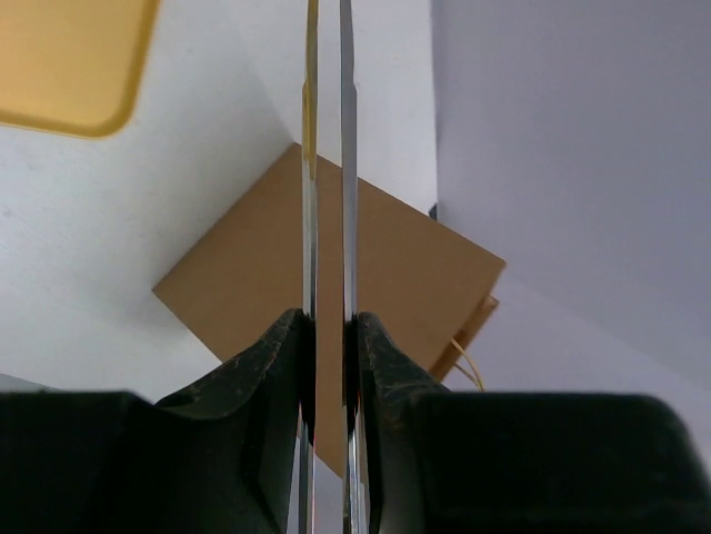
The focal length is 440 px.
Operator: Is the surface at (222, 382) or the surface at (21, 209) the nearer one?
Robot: The surface at (222, 382).
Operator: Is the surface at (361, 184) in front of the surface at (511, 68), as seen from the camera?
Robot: Yep.
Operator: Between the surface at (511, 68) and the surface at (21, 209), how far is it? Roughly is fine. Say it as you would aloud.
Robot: Sixty-three centimetres.
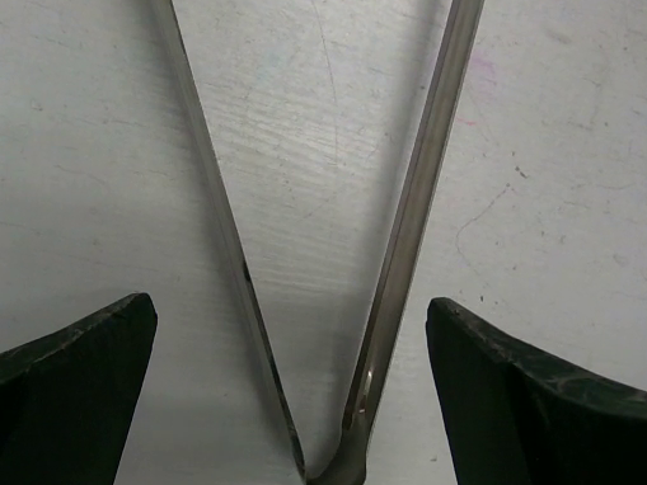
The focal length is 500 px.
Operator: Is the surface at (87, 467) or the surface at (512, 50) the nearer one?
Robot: The surface at (87, 467).
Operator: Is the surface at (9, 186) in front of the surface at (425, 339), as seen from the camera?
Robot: Yep.
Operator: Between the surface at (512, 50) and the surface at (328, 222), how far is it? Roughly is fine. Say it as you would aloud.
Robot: Ten centimetres.
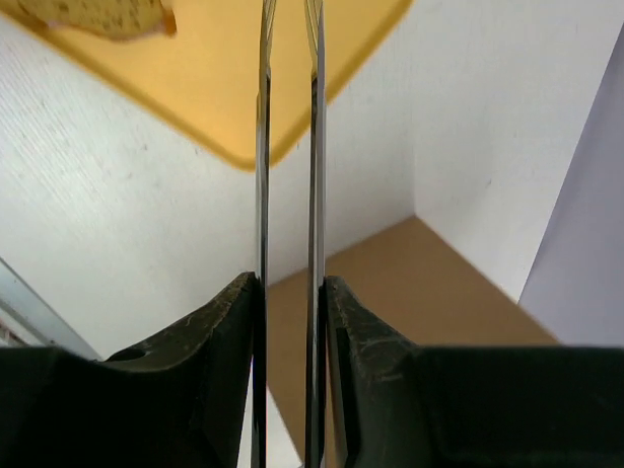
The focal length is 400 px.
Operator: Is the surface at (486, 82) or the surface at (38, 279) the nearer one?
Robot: The surface at (38, 279).
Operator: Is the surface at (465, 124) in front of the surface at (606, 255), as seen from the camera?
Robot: Yep.
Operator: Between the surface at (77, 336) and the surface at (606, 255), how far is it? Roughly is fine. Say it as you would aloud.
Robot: Seventy-six centimetres.
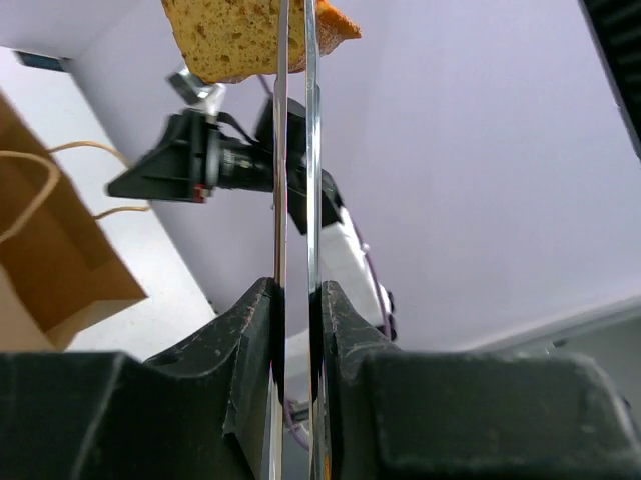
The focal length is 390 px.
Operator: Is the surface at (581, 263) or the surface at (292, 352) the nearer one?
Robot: The surface at (292, 352).
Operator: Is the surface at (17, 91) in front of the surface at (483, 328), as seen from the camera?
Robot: Yep.
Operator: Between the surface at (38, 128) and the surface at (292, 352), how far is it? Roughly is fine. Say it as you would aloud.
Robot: Sixty-six centimetres.
